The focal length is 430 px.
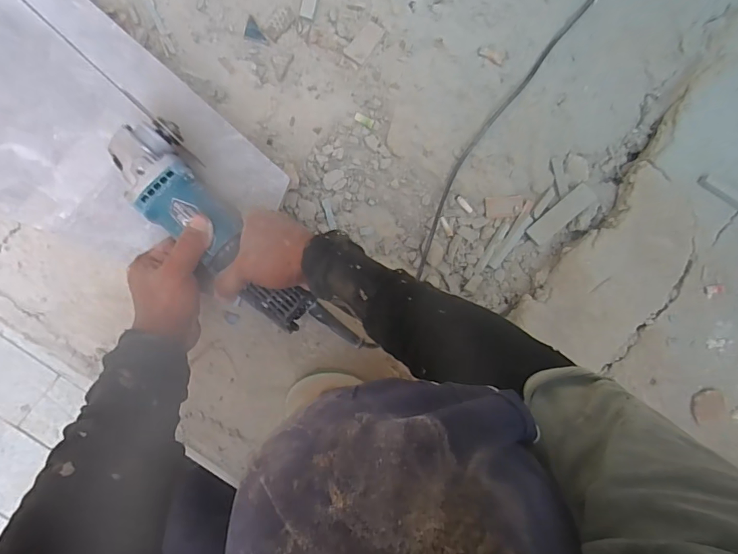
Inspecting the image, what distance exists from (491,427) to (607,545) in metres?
0.069

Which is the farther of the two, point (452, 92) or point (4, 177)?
point (452, 92)

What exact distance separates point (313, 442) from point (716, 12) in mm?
788

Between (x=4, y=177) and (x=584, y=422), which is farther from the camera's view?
(x=4, y=177)

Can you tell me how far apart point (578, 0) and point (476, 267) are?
390mm

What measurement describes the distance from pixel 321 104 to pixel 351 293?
328 mm

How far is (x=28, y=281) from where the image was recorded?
1.646ft

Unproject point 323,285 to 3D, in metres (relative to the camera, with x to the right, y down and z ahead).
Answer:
(-0.040, 0.008, 0.391)

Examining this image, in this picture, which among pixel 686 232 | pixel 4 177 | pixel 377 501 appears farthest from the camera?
pixel 686 232

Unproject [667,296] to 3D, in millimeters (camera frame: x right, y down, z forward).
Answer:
(409, 27, 569)

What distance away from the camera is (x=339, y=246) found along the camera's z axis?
1.273 ft

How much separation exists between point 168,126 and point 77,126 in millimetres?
125

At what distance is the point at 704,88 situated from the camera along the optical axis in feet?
1.866

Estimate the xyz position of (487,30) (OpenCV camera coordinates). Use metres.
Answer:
(0.161, -0.331, 0.593)

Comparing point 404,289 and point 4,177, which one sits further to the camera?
point 4,177

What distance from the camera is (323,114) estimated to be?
0.596 meters

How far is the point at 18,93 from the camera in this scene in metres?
0.484

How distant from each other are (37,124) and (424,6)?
18.93 inches

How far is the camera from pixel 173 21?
0.575m

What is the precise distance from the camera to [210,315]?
51.5 centimetres

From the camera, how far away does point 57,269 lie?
1.652ft

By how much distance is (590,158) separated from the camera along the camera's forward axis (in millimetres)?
610

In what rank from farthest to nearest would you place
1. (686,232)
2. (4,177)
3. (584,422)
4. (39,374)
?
(39,374) > (686,232) > (4,177) > (584,422)
